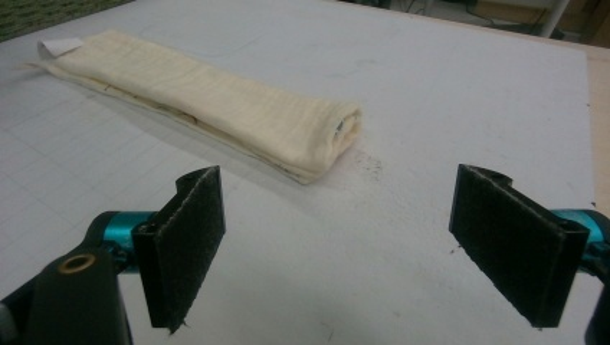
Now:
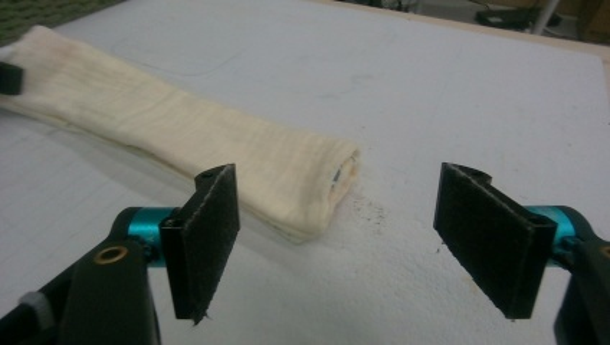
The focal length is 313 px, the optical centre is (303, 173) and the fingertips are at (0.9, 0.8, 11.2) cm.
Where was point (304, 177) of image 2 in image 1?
[312, 131]
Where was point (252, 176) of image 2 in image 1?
[267, 129]
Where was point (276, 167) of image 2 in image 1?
[288, 123]
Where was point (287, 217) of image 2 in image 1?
[296, 159]
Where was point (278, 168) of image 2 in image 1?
[290, 124]
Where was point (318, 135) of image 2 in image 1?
[325, 99]
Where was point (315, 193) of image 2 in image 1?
[321, 139]
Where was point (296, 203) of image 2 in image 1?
[305, 149]
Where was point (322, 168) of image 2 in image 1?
[328, 122]
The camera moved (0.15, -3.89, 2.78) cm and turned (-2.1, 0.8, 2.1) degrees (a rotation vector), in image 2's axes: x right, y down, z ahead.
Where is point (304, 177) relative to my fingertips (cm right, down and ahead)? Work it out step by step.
Same point in image 1: (312, 131)
Lens distortion: small
With the camera's turn undone = (312, 131) rotated by (2.1, -0.8, -2.1) degrees = (306, 119)
Shift in y = 119 - 177 = -58 px
Pixels from centre = 119 - 173 = -54 px
Depth = (focal length * move down - pixels from centre * move ahead) / shift = (313 * (-3.89) - (-54) * 2.78) / (-58) = (-1217.57 - (-150.12)) / (-58) = -1067.45 / (-58) = 18.4 cm
Right of the camera = (x - centre x) * depth / focal length = (304 - 303) * 18.4 / 313 = 0.1 cm
Down from the camera = (y - centre y) * depth / focal length = (177 - 173) * 18.4 / 313 = 0.2 cm
From the fingertips = (right, down, depth) - fingertips = (0.1, 0.2, 18.4) - (0.9, 0.8, 11.2) = (-0.8, -0.6, 7.2) cm
If I closed now, would that point be between the fingertips? no
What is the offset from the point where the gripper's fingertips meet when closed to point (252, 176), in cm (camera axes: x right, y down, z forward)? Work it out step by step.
Same point in image 1: (267, 129)
Lens distortion: small
With the camera's turn undone = (267, 129) rotated by (2.1, -0.8, -2.1) degrees = (261, 119)
Shift in y = 119 - 176 = -57 px
Pixels from centre = 119 - 173 = -54 px
Depth = (focal length * move down - pixels from centre * move ahead) / shift = (313 * (-3.89) - (-54) * 2.78) / (-57) = (-1217.57 - (-150.12)) / (-57) = -1067.45 / (-57) = 18.7 cm
Right of the camera = (x - centre x) * depth / focal length = (252 - 303) * 18.7 / 313 = -3.0 cm
Down from the camera = (y - centre y) * depth / focal length = (176 - 173) * 18.7 / 313 = 0.2 cm
From the fingertips = (right, down, depth) - fingertips = (-3.0, 0.2, 18.7) - (0.9, 0.8, 11.2) = (-3.9, -0.6, 7.5) cm
If I closed now, would that point be between the fingertips? no
